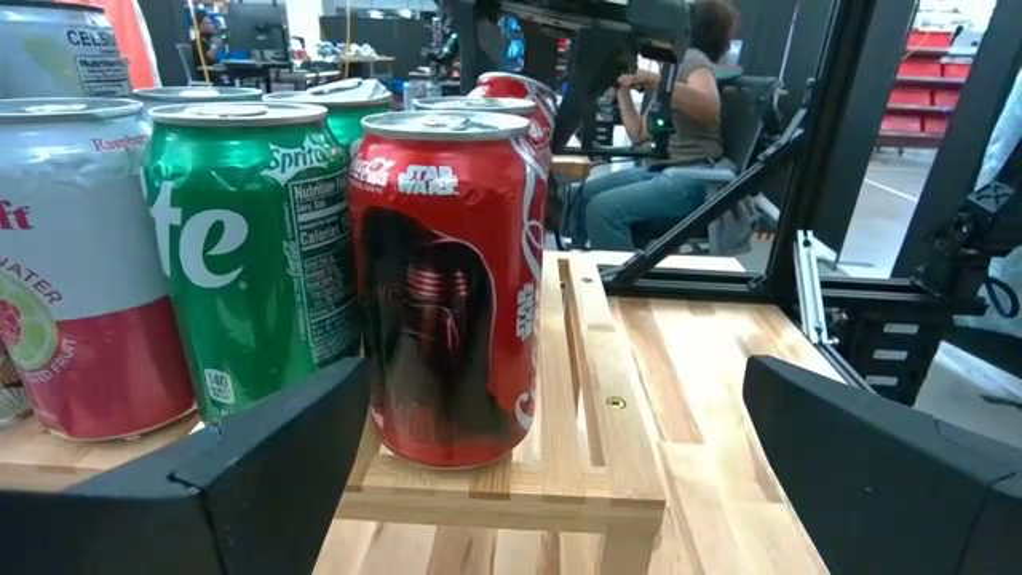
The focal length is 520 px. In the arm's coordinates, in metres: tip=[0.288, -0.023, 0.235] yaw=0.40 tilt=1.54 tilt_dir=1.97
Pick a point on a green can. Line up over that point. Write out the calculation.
Green can: at (246, 160)
Spot straight below the gripper: below the picture
Offset right in the picture ~ -0.089 m
Offset up in the picture ~ 0.058 m
Picture right, in the arm's axes = (cos(yaw), sin(yaw)) = (cos(0.40), sin(0.40)) = (0.921, 0.389)
Picture up, in the arm's axes = (-sin(yaw), cos(yaw)) = (-0.389, 0.921)
Move = offset right * picture right + offset up * picture up = -0.089 * (0.921, 0.389) + 0.058 * (-0.389, 0.921) = (-0.105, 0.019) m
Goal = tip + move = (0.288, -0.023) + (-0.105, 0.019) = (0.183, -0.004) m
Distance to move = sqrt((-0.105)**2 + 0.019**2) = 0.107 m
Lined up before the move (within 0.02 m)? 0.107 >= 0.02, so no
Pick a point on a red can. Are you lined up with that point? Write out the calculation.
Red can: at (441, 174)
Spot straight below the gripper: below the picture
Offset right in the picture ~ -0.030 m
Offset up in the picture ~ 0.049 m
Picture right, in the arm's axes = (cos(yaw), sin(yaw)) = (cos(0.40), sin(0.40)) = (0.921, 0.389)
Picture up, in the arm's axes = (-sin(yaw), cos(yaw)) = (-0.389, 0.921)
Move = offset right * picture right + offset up * picture up = -0.030 * (0.921, 0.389) + 0.049 * (-0.389, 0.921) = (-0.047, 0.033) m
Goal = tip + move = (0.288, -0.023) + (-0.047, 0.033) = (0.241, 0.010) m
Distance to move = sqrt((-0.047)**2 + 0.033**2) = 0.057 m
Lined up (within 0.02 m)? 0.057 >= 0.02, so no
